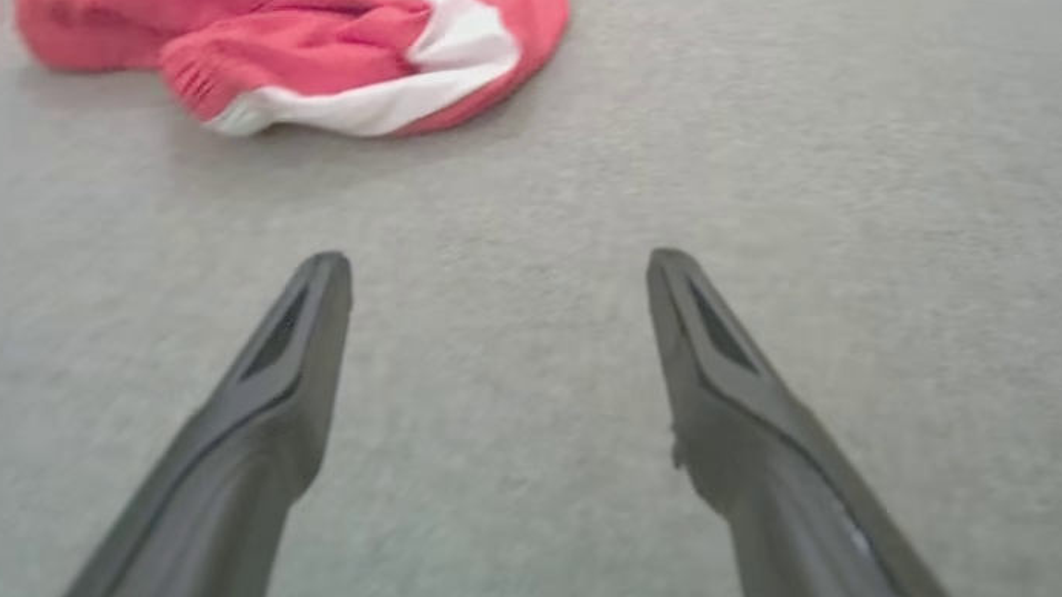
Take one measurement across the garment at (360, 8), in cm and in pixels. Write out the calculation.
Actual size ≈ 21.4 cm
Edges: (16, 8), (567, 8)
Size in pixels = 567 − 16 = 551 px
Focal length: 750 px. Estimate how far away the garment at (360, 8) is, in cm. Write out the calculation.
Depth = focal length × actual size / size in pixels = 750 × 21.4 / 551 = 29.1 cm
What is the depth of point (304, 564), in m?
0.147
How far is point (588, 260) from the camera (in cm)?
20.3
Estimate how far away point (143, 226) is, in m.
0.220
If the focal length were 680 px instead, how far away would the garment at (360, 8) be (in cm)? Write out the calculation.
Depth = focal length × actual size / size in pixels = 680 × 21.4 / 551 = 26.4 cm
